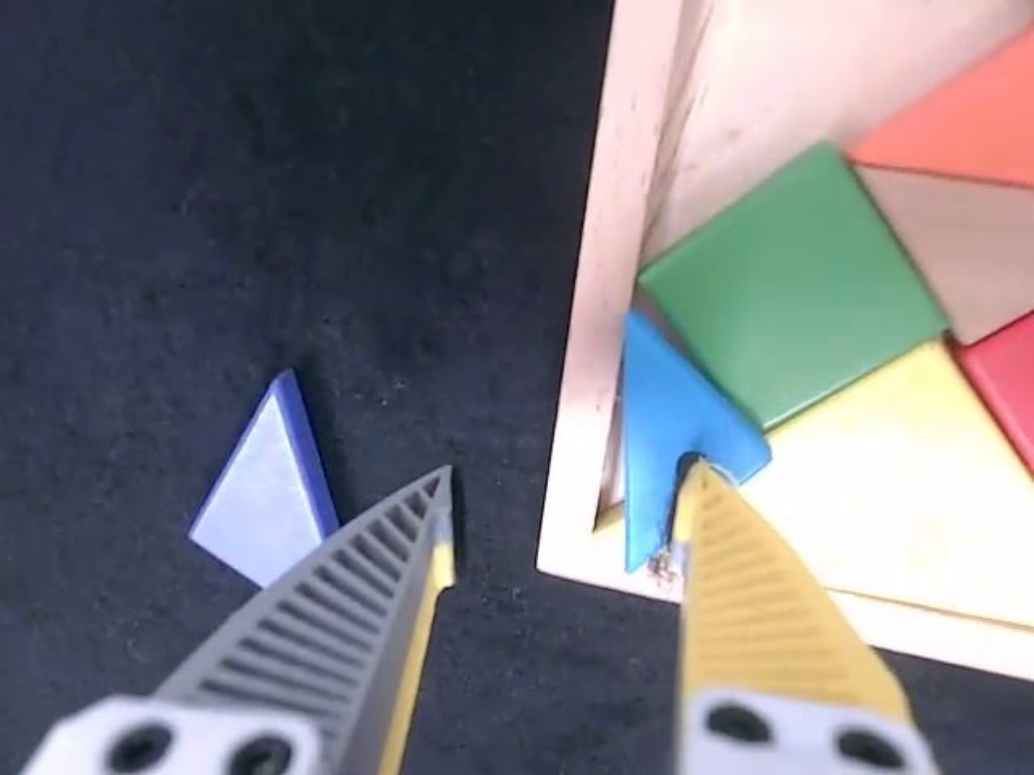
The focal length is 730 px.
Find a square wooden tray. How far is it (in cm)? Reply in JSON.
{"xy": [587, 309], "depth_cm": 13.2}
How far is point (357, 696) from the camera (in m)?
0.082
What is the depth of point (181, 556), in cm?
17.7
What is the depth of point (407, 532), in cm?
11.3
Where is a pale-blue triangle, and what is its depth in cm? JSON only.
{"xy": [269, 483], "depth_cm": 15.5}
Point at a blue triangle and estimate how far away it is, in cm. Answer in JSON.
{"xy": [664, 422], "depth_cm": 12.6}
